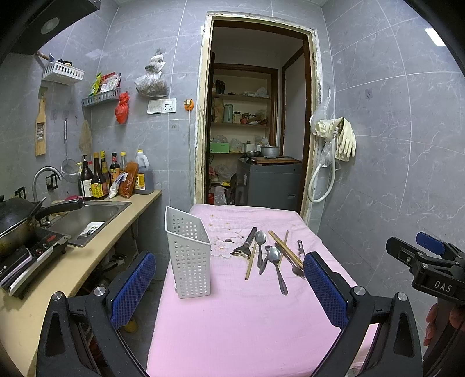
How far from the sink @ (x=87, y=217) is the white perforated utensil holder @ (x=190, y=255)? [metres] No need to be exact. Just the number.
0.83

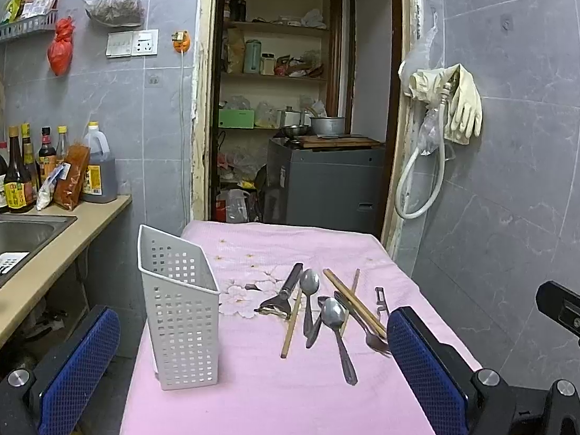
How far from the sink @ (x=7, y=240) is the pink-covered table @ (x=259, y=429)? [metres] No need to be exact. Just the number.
0.89

